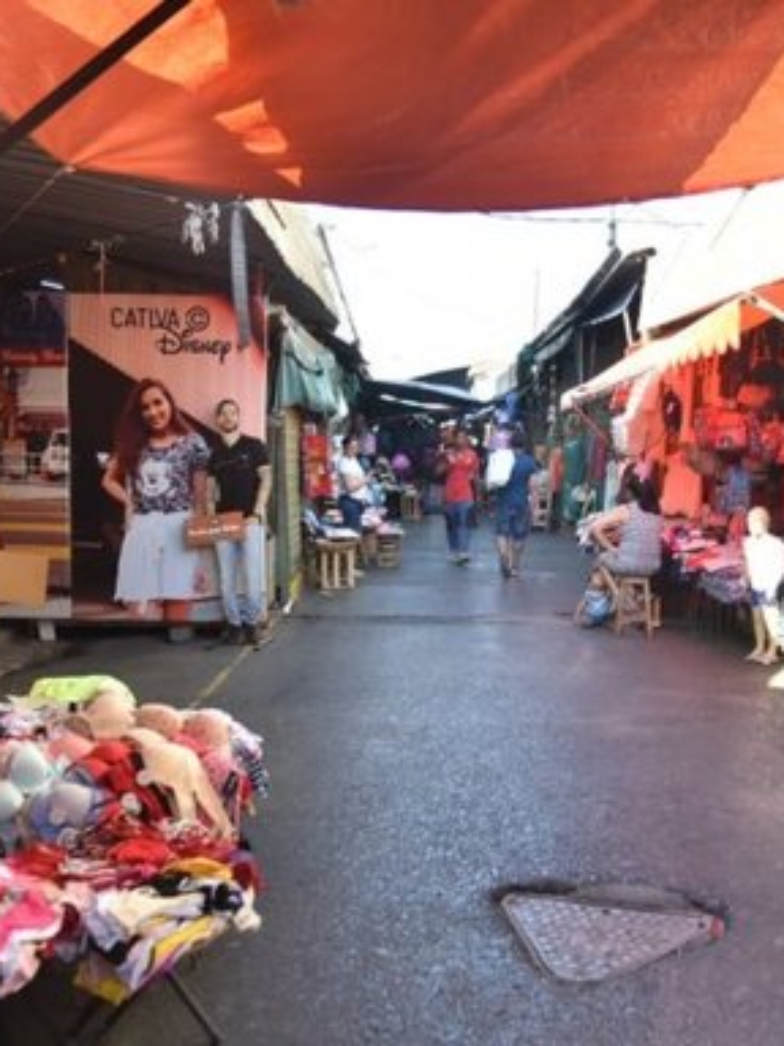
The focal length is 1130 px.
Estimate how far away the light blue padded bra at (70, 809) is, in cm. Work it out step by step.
Edges: (25, 813), (101, 812)
Physical size ~ 23.7 cm
Size in the image = sqrt((101 - 25)**2 + (813 - 812)**2) = 76 px
Distance from the camera = focal length * physical size / size in the image = 1130 * 23.7 / 76 = 352.4 cm
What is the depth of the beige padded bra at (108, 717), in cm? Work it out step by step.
Edges: (72, 719), (136, 719)
Physical size ~ 23.8 cm
Size in the image = 136 - 72 = 64 px
Distance from the camera = focal length * physical size / size in the image = 1130 * 23.8 / 64 = 420.2 cm
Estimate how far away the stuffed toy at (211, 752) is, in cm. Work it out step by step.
Edges: (204, 708), (220, 792)
Physical size ~ 32.8 cm
Size in the image = sqrt((220 - 204)**2 + (792 - 708)**2) = 86 px
Distance from the camera = focal length * physical size / size in the image = 1130 * 32.8 / 86 = 431.0 cm
